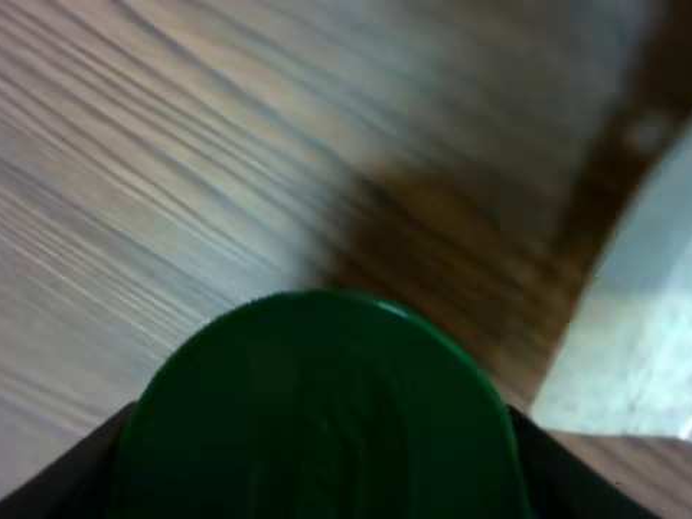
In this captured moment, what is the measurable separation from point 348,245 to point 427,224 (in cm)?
2.4

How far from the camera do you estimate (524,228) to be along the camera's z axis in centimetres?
12.3

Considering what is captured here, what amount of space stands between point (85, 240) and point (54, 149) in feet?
0.105

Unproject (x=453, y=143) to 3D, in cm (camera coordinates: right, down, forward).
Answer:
(2.7, -2.9, 11.8)

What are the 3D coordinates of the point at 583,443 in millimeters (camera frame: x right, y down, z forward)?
(75, 58, 149)

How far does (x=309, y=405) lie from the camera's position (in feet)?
0.230

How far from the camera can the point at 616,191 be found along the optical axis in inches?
4.49

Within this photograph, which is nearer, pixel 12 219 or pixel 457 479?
pixel 457 479

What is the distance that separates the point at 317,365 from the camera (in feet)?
0.235

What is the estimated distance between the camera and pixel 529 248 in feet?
0.411

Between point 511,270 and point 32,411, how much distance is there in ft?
0.732

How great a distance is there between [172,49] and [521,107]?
3.59 inches

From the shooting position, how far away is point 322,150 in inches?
4.98

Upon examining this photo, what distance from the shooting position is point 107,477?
74 millimetres

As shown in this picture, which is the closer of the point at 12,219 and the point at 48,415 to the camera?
the point at 12,219

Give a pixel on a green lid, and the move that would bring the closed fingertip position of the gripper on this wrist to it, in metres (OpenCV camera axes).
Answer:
(316, 411), offset (-0.002, -0.012, -0.025)

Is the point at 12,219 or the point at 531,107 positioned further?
the point at 12,219

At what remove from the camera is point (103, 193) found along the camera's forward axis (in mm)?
150
